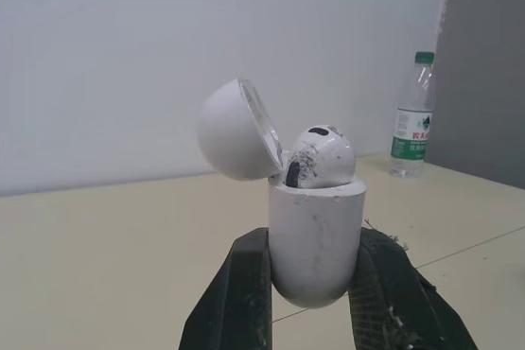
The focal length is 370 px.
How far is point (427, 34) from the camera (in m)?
0.829
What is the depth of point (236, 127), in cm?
6.9
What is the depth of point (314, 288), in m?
0.079
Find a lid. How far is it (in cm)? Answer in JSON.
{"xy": [238, 144], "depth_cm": 7.0}
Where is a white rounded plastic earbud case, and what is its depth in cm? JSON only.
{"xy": [317, 193], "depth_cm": 7.2}
